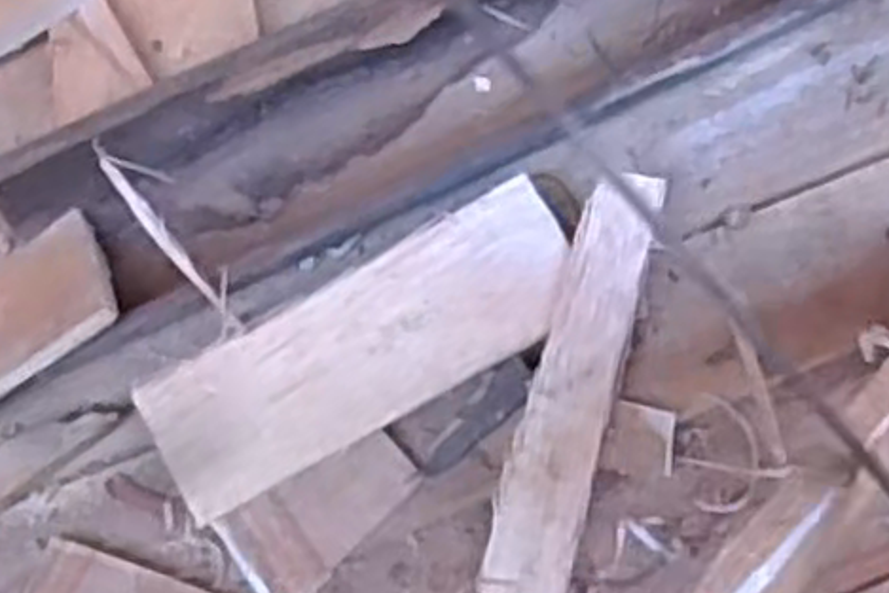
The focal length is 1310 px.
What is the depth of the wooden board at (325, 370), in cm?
51.9
